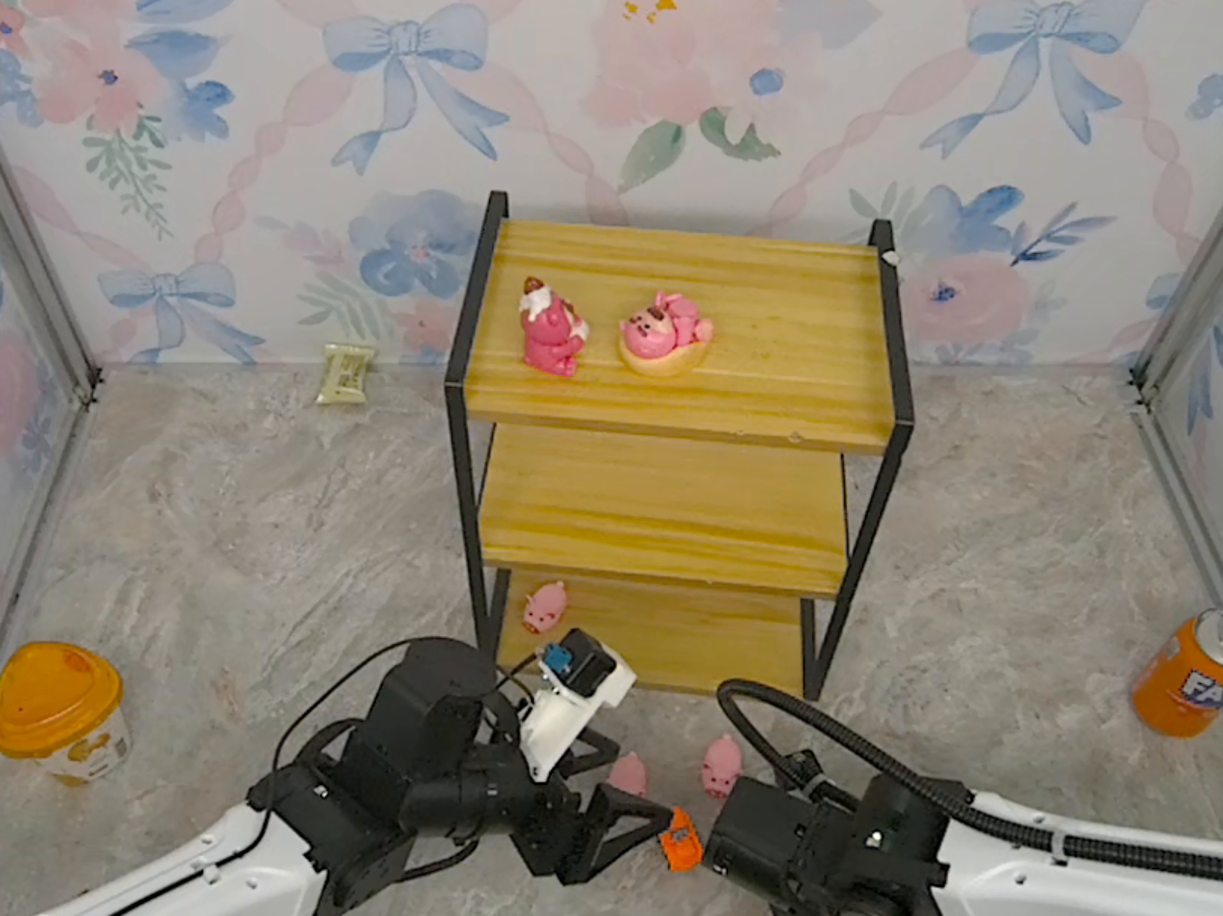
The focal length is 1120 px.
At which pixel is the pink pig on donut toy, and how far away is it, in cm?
(661, 339), 72.8 cm
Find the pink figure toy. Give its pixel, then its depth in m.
(554, 334), 0.717 m
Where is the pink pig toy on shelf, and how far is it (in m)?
(542, 606), 1.002 m
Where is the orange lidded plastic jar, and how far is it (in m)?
(57, 704), 0.853 m
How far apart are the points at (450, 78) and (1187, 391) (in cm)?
84.6
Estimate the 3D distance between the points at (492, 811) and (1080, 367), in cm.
90.0
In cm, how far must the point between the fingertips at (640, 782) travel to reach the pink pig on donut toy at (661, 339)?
30.9
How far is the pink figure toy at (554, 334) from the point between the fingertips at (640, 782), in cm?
31.8
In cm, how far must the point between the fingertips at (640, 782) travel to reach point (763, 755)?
8.8
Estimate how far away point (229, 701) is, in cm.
98.3
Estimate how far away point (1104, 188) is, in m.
1.088
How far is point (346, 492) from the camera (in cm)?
112.9
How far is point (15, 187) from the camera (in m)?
1.074
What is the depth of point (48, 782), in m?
0.929
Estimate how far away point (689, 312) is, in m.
0.738
